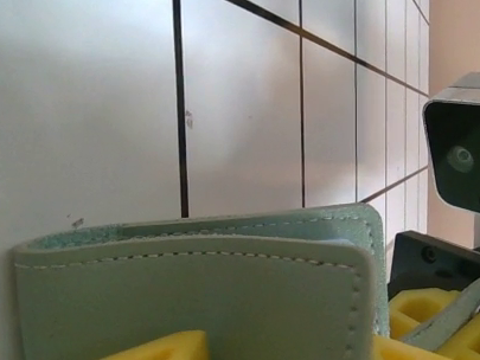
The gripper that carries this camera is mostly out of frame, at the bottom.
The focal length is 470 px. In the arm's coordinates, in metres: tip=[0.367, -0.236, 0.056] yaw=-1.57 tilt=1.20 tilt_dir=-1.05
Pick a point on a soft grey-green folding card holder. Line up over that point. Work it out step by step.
Soft grey-green folding card holder: pixel (283, 287)
Going straight down, the gripper lands at: (97, 325)
Gap right in the picture ~ -0.008 m (as if seen from straight overhead; perspective puts the point's pixel right of the landing spot)
Gap up in the picture ~ 0.016 m
Picture right, in the arm's axes = (cos(yaw), sin(yaw)) = (cos(-1.57), sin(-1.57)) = (0.001, -1.000)
Picture up, in the arm's axes = (-sin(yaw), cos(yaw)) = (1.000, 0.001)
Move = gap right * picture right + gap up * picture up = -0.008 * (0.001, -1.000) + 0.016 * (1.000, 0.001) = (0.016, 0.008) m
New position = tip + move = (0.367, -0.236) + (0.016, 0.008) = (0.383, -0.228) m
Length of the move = sqrt(0.016**2 + 0.008**2) = 0.018 m
Already lined up (within 0.02 m)? 0.018 < 0.02, so yes
